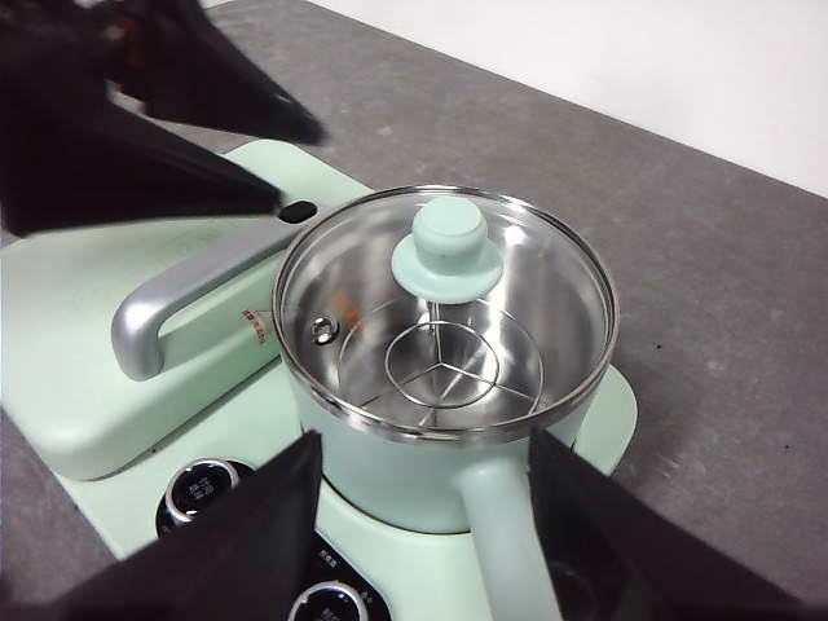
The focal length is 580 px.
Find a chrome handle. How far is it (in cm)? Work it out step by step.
Position in the image: (194, 274)
Opposite edges: (118, 359), (255, 224)
Span in the image = √((255 - 118)² + (359 - 224)²) = 192 px
Physical span ≈ 9.8 cm
Depth = focal length × physical span / span in the image = 580 × 9.8 / 192 = 29.6 cm
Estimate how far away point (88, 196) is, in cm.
17.8
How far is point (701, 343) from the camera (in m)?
0.445
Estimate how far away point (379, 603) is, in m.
0.257
